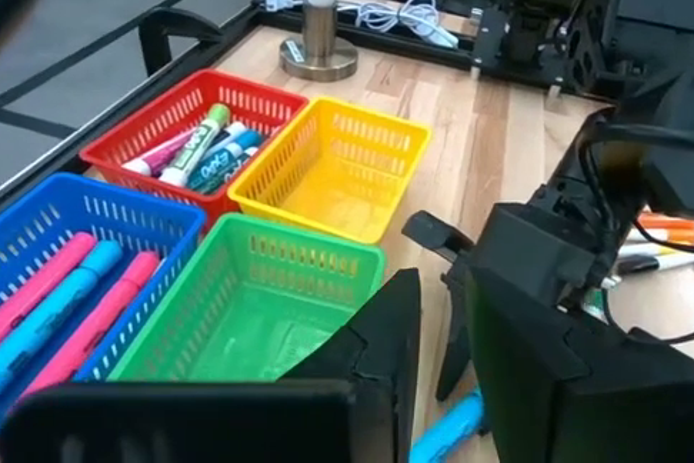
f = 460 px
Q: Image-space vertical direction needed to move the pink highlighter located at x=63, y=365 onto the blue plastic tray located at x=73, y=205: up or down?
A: up
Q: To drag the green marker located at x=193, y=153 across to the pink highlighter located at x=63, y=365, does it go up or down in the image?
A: down
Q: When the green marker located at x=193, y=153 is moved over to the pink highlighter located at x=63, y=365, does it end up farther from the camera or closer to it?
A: closer
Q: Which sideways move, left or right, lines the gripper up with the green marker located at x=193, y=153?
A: left
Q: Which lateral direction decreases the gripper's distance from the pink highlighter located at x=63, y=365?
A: left
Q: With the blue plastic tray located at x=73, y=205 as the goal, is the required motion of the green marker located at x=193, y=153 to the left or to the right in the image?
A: left
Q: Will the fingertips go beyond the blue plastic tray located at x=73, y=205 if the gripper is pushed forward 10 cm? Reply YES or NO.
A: NO
